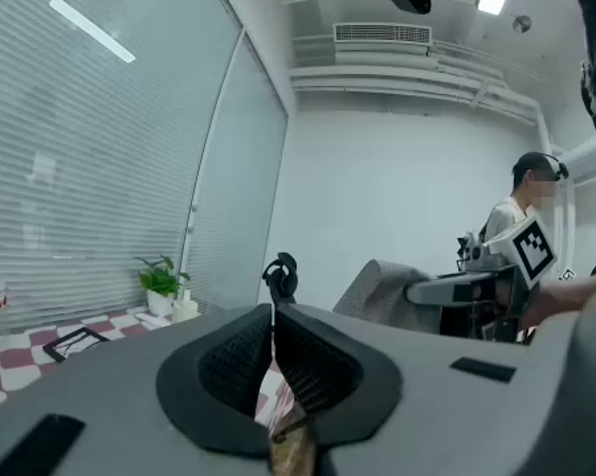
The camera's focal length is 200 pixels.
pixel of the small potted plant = (x=162, y=282)
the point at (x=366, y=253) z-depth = 1.8 m
